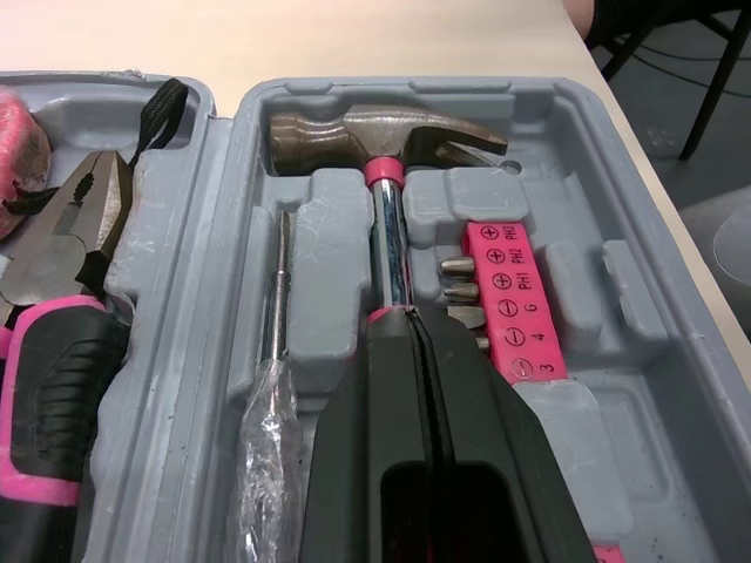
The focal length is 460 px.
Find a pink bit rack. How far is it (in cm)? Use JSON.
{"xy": [508, 298], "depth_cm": 11.0}
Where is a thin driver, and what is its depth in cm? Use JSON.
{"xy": [278, 293], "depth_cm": 11.2}
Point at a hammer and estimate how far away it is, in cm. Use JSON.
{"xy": [381, 140], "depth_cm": 14.0}
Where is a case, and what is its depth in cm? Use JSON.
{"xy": [586, 106], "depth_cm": 14.9}
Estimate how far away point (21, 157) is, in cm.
13.5
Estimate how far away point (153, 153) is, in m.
0.135
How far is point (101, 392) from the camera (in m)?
0.097
